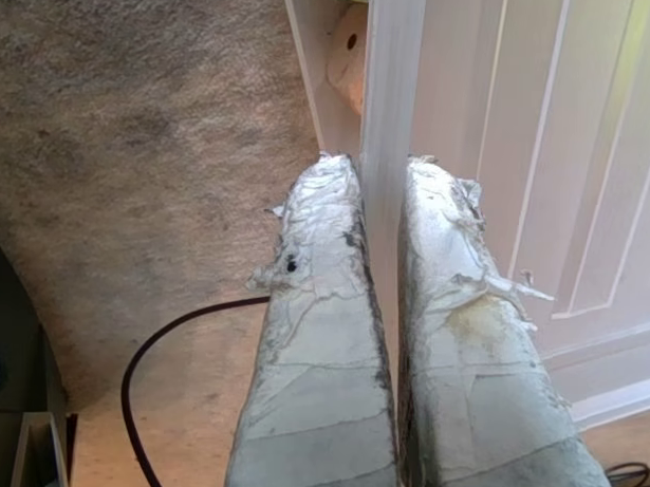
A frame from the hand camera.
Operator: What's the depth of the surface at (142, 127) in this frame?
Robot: 42.1 centimeters.
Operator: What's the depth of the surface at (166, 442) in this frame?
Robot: 85.1 centimeters.
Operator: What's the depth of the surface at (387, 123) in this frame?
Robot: 11.5 centimeters.
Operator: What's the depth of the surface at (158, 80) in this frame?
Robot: 39.2 centimeters.
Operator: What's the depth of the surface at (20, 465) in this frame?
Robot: 50.5 centimeters.
